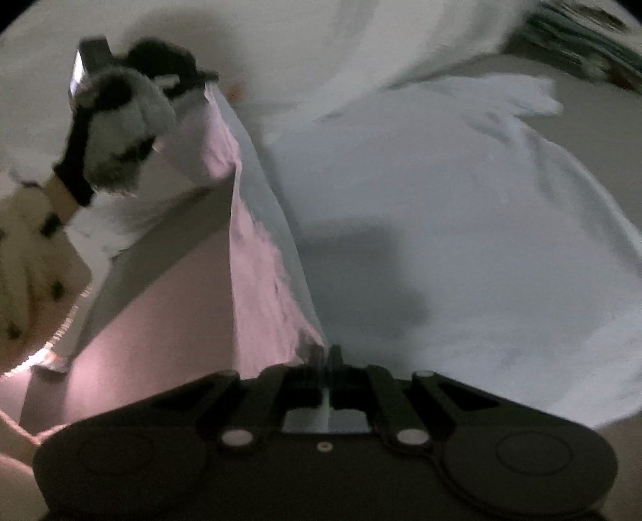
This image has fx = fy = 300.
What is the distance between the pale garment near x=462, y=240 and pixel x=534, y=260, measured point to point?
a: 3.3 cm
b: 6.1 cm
b: 6.1 cm
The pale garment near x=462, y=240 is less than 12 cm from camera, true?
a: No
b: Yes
a: No
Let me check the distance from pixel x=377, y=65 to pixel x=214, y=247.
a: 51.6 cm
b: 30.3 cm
a: 51.6 cm
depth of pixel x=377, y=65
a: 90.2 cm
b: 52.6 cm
b: 52.6 cm
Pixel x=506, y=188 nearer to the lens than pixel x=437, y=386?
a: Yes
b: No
b: No
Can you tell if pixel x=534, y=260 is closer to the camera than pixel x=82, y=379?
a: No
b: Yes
b: Yes
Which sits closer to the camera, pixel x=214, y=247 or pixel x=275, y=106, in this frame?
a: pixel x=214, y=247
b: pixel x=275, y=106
a: pixel x=214, y=247
